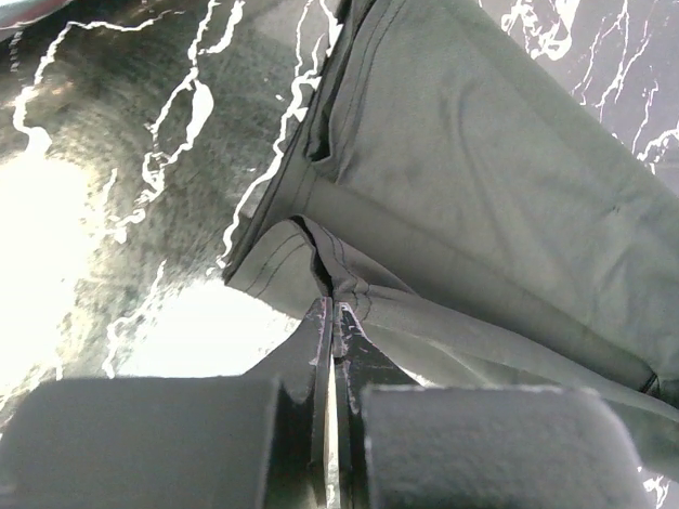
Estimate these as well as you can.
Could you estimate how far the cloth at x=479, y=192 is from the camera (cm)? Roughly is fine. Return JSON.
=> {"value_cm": 27}
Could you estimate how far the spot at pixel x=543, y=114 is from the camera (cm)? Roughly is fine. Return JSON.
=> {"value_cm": 27}
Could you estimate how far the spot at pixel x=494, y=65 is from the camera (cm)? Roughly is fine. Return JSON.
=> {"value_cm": 25}
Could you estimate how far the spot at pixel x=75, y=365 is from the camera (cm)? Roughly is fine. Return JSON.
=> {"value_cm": 21}
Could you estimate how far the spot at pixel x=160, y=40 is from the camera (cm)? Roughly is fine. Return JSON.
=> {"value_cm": 19}
